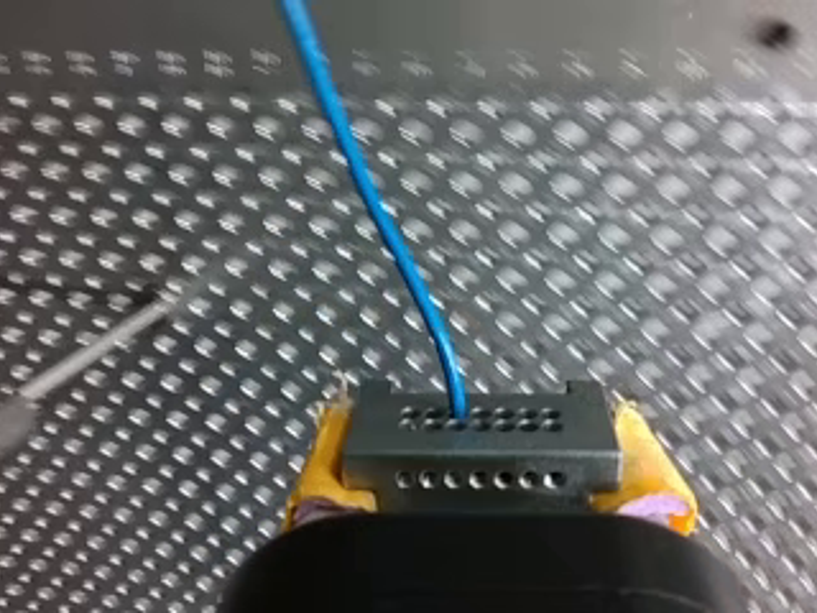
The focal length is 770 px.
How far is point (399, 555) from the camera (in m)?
0.08
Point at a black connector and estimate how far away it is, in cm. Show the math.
Position in the image: (481, 432)
Endpoints: (343, 446), (616, 446)
Apparent size = 616 − 343 = 273 px
True size ≈ 4.0 cm
Distance from the camera = focal length × true size ÷ apparent size = 770 × 4.0 ÷ 273 = 11.3 cm
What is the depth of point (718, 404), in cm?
32.3
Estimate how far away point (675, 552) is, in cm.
8.2
